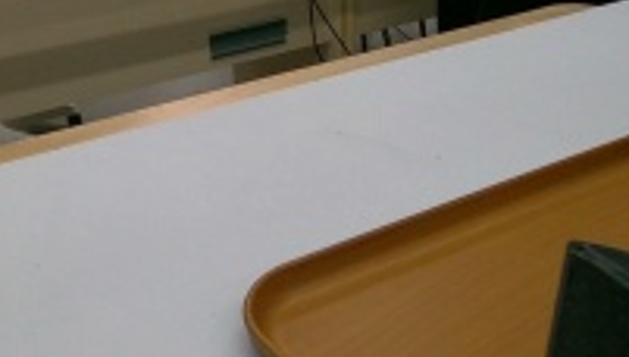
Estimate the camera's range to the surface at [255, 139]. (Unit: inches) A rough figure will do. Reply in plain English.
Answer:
The distance between the lens and the surface at [255, 139] is 17 inches.
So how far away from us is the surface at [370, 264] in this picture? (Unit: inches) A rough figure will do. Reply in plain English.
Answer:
From where the picture was taken, the surface at [370, 264] is about 11 inches away.
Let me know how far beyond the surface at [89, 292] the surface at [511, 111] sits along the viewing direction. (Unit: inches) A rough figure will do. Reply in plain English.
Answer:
Measured from the camera, the surface at [511, 111] sits behind the surface at [89, 292] by 7 inches.
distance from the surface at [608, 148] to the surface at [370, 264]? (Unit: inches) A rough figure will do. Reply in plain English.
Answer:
The distance separating the surface at [608, 148] and the surface at [370, 264] is roughly 6 inches.
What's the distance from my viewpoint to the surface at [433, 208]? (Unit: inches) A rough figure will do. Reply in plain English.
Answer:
Along the camera's viewing axis, the surface at [433, 208] is 12 inches out.
